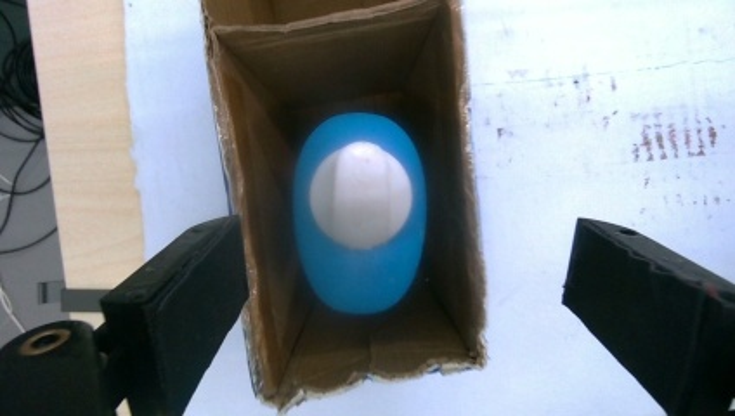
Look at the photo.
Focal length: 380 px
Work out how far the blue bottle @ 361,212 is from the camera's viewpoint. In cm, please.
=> 11.3 cm.
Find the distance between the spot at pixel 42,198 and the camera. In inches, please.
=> 33.9 in.
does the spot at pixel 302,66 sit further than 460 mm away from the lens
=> No.
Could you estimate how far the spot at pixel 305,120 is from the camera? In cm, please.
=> 29.5 cm.
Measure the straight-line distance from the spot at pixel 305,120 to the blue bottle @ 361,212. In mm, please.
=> 200 mm.
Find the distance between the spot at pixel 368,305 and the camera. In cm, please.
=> 15.1 cm.
